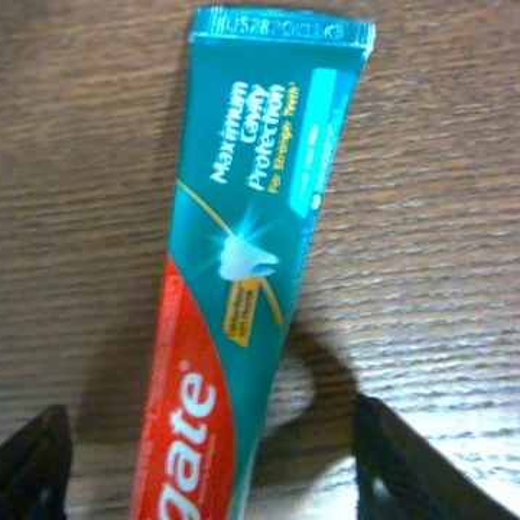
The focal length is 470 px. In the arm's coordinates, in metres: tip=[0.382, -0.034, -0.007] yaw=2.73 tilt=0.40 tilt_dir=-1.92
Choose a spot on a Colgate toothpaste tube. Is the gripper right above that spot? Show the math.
Colgate toothpaste tube: at (279, 58)
Spot straight below the gripper: (192, 430)
Error right in the image ≈ 0.015 m
Error up in the image ≈ 0.073 m
Image right, in the arm's axes = (cos(yaw), sin(yaw)) = (cos(2.73), sin(2.73)) = (-0.916, 0.400)
Image up, in the arm's axes = (-sin(yaw), cos(yaw)) = (-0.400, -0.916)
Move = error right * image right + error up * image up = 0.015 * (-0.916, 0.400) + 0.073 * (-0.400, -0.916) = (-0.043, -0.061) m
Target = tip + move = (0.382, -0.034) + (-0.043, -0.061) = (0.339, -0.095) m
Distance to move = sqrt((-0.043)^2 + (-0.061)^2) = 0.075 m
Lined up (within 0.02 m)? 0.075 >= 0.02, so no
